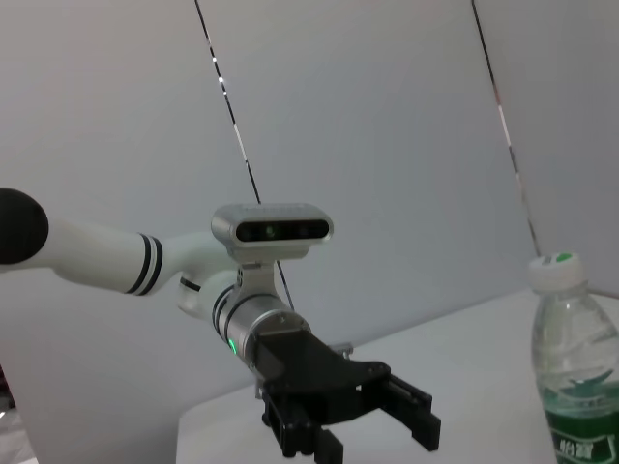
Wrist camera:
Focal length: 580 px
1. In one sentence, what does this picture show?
A white robot arm with a black gripper and a mounted camera reaches over a white table, with a clear plastic bottle with a green label standing at the right.
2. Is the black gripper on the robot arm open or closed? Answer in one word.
Open
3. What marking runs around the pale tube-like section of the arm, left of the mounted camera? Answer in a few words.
Dark parallel stripes
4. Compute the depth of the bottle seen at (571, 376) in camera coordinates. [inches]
14 inches.
